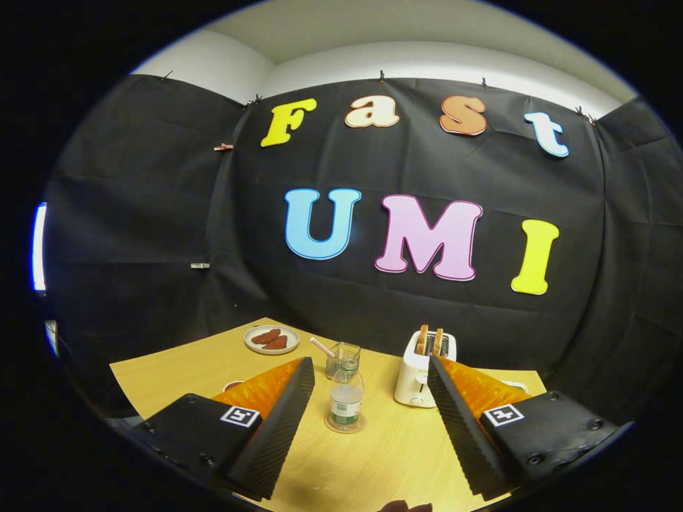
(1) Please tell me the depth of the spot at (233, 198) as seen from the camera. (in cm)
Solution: About 118.0 centimetres.
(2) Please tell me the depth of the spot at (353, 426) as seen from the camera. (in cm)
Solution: About 36.8 centimetres.
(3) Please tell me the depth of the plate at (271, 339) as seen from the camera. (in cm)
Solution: About 79.3 centimetres.
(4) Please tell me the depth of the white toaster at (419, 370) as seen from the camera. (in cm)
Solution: About 43.7 centimetres.
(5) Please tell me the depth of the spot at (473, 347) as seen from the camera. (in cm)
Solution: About 69.3 centimetres.
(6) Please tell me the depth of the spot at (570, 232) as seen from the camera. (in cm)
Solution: About 53.9 centimetres.
